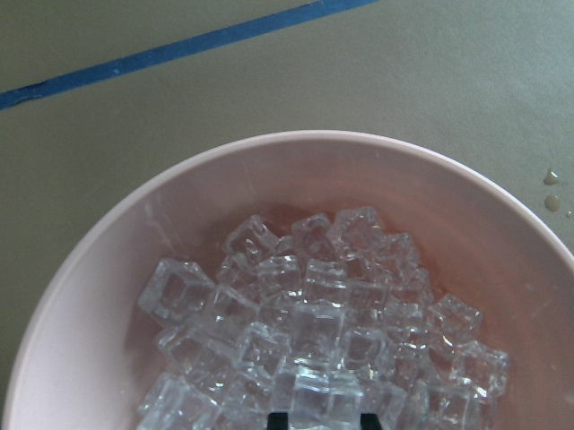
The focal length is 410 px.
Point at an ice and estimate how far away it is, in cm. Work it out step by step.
Pixel: (176, 293)
Edge pixels: (160, 321), (193, 262)
Size in the image = sqrt((193 - 160)**2 + (321 - 262)**2) = 68 px
Real size ~ 3.1 cm
Depth = focal length * real size / size in the image = 410 * 3.1 / 68 = 18.7 cm
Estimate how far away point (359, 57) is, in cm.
24.5
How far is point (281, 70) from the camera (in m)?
0.245
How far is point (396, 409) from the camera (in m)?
0.178
